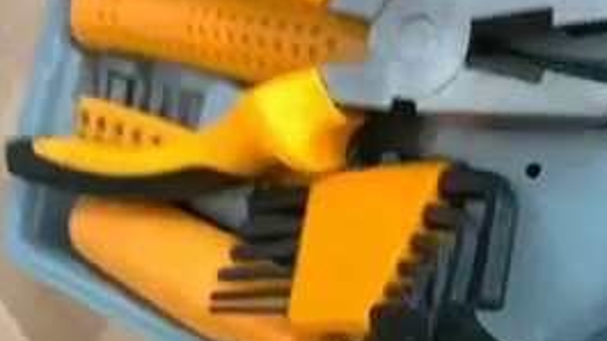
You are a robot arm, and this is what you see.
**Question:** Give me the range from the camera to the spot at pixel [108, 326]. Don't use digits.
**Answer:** twenty-two centimetres

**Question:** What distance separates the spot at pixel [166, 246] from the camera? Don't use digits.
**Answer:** seventeen centimetres

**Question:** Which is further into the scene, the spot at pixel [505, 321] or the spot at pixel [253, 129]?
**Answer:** the spot at pixel [253, 129]

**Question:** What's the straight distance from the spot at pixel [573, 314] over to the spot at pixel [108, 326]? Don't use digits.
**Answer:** fourteen centimetres

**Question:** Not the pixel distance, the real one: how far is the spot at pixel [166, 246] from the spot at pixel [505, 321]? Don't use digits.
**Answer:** eight centimetres

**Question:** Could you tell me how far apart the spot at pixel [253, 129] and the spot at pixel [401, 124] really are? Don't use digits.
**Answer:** three centimetres

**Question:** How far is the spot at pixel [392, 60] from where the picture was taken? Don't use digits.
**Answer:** fourteen centimetres

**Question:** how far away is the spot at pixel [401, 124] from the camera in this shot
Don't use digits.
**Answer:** fifteen centimetres

